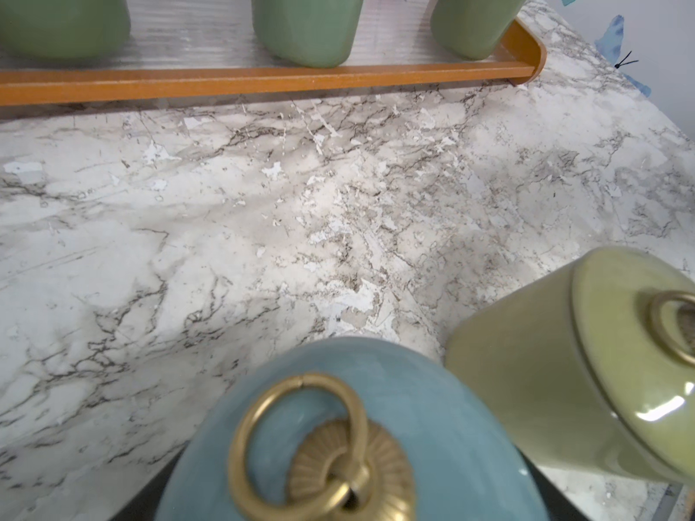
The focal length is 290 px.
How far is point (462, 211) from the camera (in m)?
0.23
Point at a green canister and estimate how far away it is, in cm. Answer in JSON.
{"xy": [306, 31], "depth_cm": 19.3}
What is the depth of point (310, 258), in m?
0.17
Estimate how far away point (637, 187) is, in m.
0.33
